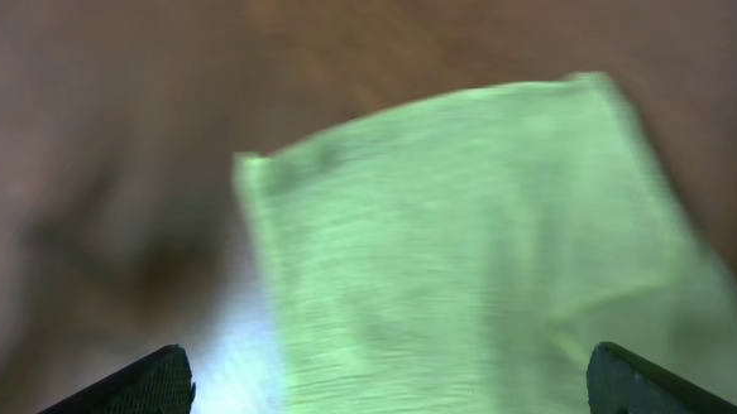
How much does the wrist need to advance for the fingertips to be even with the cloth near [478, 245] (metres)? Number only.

0.125

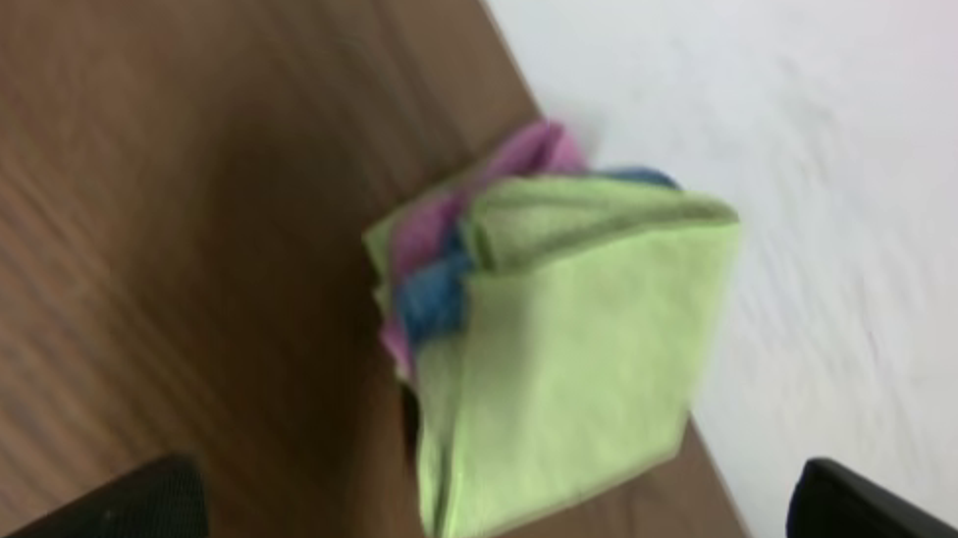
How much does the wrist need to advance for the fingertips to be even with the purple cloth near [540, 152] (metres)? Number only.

0.268

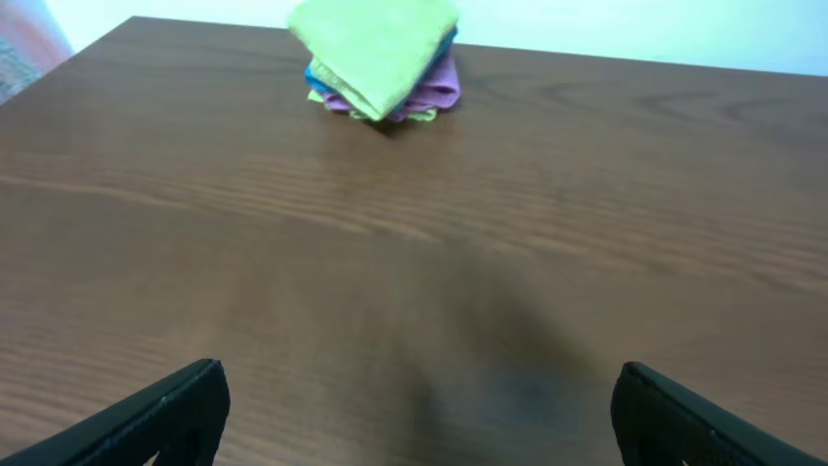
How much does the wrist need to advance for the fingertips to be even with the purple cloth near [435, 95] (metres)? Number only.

0.391

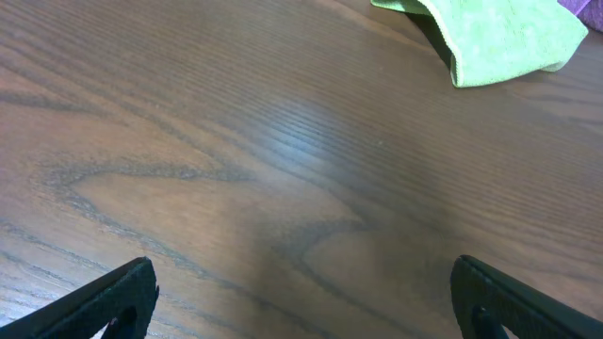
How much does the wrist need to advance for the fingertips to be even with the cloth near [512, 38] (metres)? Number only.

0.225

